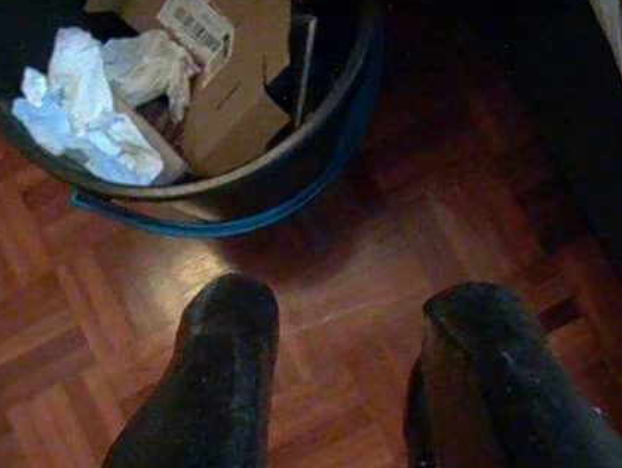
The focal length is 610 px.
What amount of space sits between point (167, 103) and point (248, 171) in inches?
8.88

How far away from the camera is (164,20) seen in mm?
535

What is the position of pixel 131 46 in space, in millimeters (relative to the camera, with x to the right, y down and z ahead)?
(-162, -168, 545)

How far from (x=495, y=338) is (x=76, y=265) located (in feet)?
2.129

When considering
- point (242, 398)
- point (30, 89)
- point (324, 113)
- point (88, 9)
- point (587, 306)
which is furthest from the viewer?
point (587, 306)

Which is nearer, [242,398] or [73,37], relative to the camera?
[242,398]

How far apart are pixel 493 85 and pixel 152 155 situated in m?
0.394

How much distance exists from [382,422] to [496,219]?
246mm

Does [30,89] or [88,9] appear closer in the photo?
[30,89]

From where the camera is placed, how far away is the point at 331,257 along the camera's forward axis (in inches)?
25.28

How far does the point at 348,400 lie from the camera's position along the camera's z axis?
0.616 m

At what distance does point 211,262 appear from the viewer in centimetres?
64.9

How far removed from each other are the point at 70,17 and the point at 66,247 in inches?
10.41

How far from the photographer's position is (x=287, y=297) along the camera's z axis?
2.095 ft

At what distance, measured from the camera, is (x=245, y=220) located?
1.473 ft

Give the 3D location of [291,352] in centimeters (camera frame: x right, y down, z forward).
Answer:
(-2.1, 12.8, 62.9)

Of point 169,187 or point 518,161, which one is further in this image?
point 518,161

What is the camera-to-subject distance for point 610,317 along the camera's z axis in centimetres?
60.6

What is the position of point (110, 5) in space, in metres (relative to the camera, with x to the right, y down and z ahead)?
(-0.176, -0.199, 0.531)

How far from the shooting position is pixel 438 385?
9.3 cm

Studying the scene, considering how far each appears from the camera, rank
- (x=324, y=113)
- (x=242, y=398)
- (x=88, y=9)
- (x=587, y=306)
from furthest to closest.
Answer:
1. (x=587, y=306)
2. (x=88, y=9)
3. (x=324, y=113)
4. (x=242, y=398)

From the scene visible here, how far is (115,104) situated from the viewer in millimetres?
453

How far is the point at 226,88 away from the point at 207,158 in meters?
0.058
